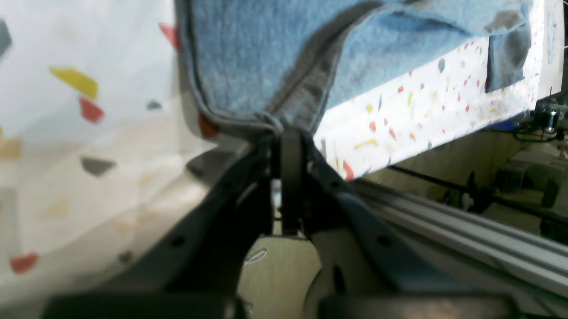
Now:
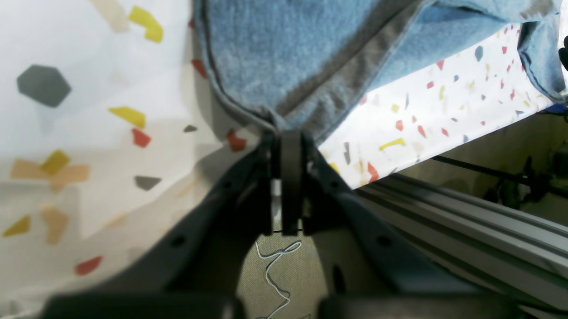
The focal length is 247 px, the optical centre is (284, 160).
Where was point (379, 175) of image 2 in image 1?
[354, 173]
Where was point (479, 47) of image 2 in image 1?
[442, 60]
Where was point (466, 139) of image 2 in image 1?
[430, 145]
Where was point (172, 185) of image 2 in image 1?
[131, 173]
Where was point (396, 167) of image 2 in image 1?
[370, 167]
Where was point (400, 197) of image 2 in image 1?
[368, 202]
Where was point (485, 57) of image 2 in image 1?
[446, 70]
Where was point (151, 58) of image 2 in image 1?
[112, 18]
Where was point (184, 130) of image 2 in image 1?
[148, 106]
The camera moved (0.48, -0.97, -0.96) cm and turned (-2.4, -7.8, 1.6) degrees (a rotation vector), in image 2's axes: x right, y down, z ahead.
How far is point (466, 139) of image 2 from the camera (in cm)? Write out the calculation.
In image 1: (430, 145)
Lens distortion: small
Without the rotation = (430, 145) rotated by (2.4, 7.8, -1.6) degrees = (480, 128)
Parallax in x = 480 - 466 = 14 px
Pixels from centre = 480 - 284 = 196 px
Depth = (focal length × move right - pixels from centre × move ahead) / parallax = (247 × 0.48 - 196 × (-0.96)) / 14 = (118.56 - (-188.16)) / 14 = 306.72 / 14 = 21.9 cm
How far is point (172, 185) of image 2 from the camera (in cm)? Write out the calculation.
In image 1: (131, 173)
Lens distortion: small
Without the rotation = (131, 173) rotated by (2.4, 7.8, -1.6) degrees = (175, 166)
Parallax in y = 166 - 185 = -19 px
Pixels from centre = 166 - 160 = 6 px
Depth = (focal length × move down - pixels from centre × move ahead) / parallax = (247 × (-0.97) - 6 × (-0.96)) / (-19) = (-239.59 - (-5.76)) / (-19) = -233.83 / (-19) = 12.3 cm
